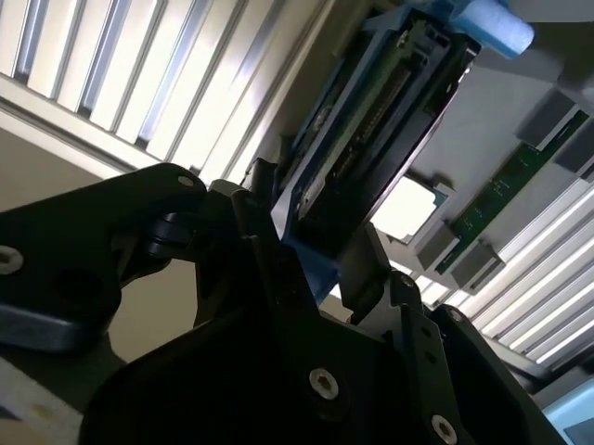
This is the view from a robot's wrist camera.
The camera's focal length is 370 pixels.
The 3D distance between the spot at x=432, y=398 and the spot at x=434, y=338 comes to 0.9 inches.
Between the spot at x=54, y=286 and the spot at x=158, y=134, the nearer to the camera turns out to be the spot at x=54, y=286.
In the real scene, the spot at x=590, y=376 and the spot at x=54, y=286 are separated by 17.1 inches, point to point.
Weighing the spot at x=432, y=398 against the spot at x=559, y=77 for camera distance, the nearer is the spot at x=432, y=398.
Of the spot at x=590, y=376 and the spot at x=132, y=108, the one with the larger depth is the spot at x=590, y=376.
